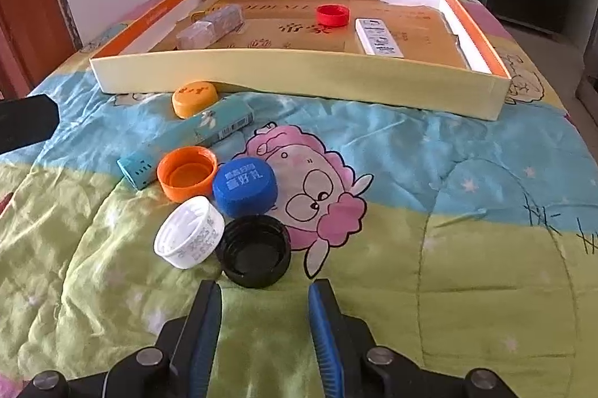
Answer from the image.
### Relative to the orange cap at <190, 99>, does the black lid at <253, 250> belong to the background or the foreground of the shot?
the foreground

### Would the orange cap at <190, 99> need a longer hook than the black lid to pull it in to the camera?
yes

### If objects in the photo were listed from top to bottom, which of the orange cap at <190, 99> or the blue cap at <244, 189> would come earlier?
the orange cap

